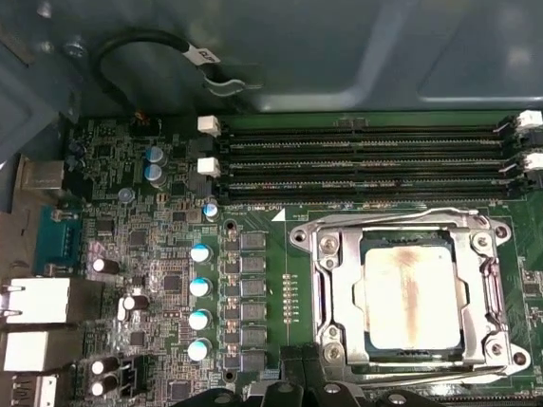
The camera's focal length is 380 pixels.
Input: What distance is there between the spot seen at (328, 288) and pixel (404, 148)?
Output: Straight line: 3.0 in.
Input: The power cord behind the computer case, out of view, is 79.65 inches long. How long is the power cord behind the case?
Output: The power cord is 79.65 inches long.
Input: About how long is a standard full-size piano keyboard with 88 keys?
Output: A standard 88-key piano keyboard is about 48 inches (122 cm) long.
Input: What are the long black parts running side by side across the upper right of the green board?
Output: Memory (RAM) slots
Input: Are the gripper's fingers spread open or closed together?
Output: Closed, or nearly so
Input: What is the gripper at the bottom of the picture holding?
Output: Nothing that can be seen
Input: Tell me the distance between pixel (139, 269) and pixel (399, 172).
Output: Around 5.1 in.
